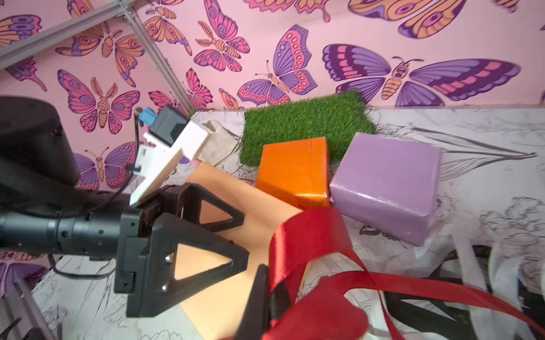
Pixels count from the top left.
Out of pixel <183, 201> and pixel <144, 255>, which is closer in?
pixel <144, 255>
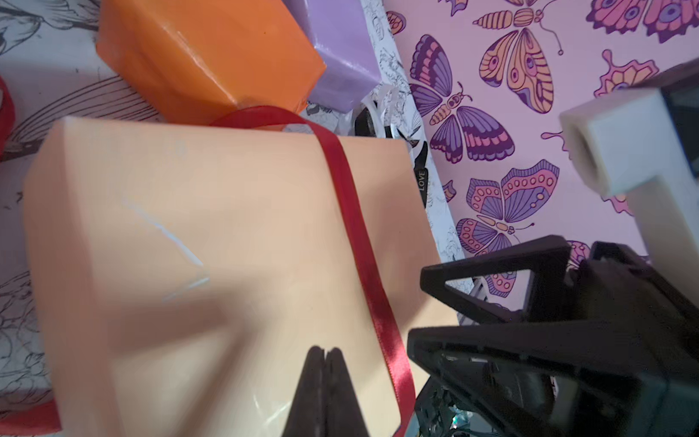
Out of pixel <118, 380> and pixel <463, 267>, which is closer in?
pixel <118, 380>
